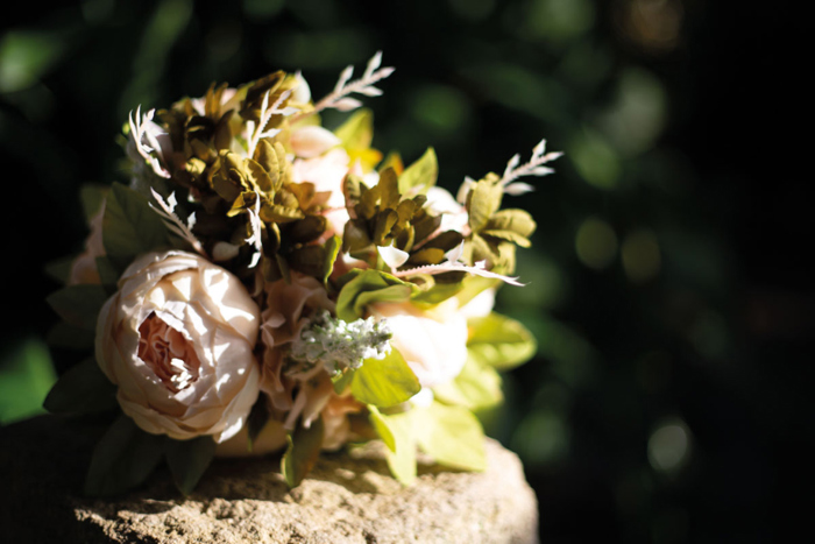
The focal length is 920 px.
true width of the dried foliage sprig @ (353, 87):
2.0 cm
the cream rose @ (182, 346) est. width:
7.5 cm
the small white flower cluster - width:
2.3 cm
the cream rose @ (182, 346) distance to camera:
42.7 cm
object width the bouquet of flowers @ (286, 291):
22.5 cm
